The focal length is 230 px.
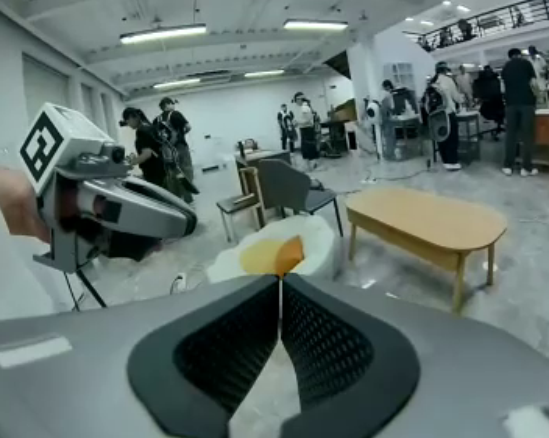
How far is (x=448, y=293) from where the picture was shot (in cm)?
116.9

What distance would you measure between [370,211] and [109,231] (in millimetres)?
1368

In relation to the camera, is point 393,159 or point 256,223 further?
point 393,159

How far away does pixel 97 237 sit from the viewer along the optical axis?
8.52 inches

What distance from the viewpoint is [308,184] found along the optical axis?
1.55m

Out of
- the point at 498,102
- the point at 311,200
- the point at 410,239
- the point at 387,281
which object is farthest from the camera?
the point at 498,102

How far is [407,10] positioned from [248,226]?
171.34 inches

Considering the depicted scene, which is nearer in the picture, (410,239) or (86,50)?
(410,239)

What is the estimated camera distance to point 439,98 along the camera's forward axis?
2.59 m

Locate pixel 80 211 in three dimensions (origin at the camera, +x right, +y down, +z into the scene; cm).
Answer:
(-18.0, 0.2, 18.9)

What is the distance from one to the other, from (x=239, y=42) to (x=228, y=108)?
1471 millimetres

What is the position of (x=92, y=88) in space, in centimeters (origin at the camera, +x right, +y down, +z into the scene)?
(-364.1, -233.9, 352.0)

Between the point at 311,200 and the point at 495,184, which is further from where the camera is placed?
the point at 495,184

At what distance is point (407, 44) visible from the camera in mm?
3903

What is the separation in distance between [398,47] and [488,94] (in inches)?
94.83

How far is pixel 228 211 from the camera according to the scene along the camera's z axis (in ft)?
6.73

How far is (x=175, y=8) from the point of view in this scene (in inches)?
86.75

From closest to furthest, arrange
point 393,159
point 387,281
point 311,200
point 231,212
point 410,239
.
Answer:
point 410,239, point 387,281, point 311,200, point 231,212, point 393,159

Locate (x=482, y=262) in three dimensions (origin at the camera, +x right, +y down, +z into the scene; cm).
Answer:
(132.1, 35.6, 125.2)

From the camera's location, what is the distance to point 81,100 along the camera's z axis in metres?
3.04

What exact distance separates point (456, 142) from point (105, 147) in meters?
3.90

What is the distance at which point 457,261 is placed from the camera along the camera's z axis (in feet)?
2.87

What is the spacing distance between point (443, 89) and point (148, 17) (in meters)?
4.24
